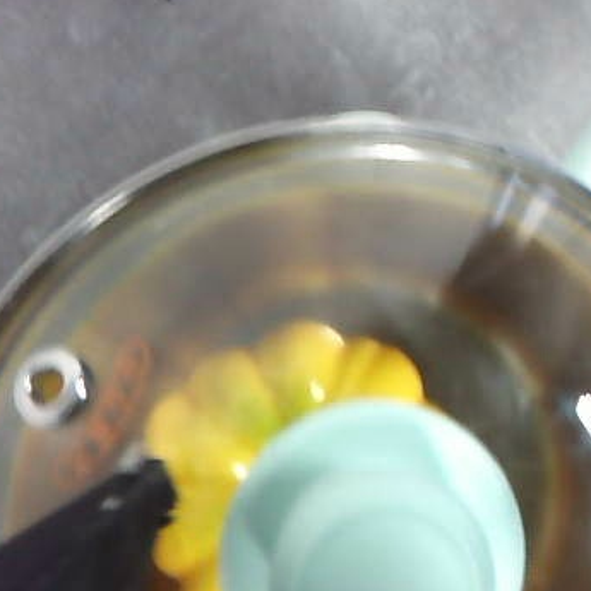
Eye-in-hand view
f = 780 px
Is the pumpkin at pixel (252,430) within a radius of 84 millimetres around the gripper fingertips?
yes
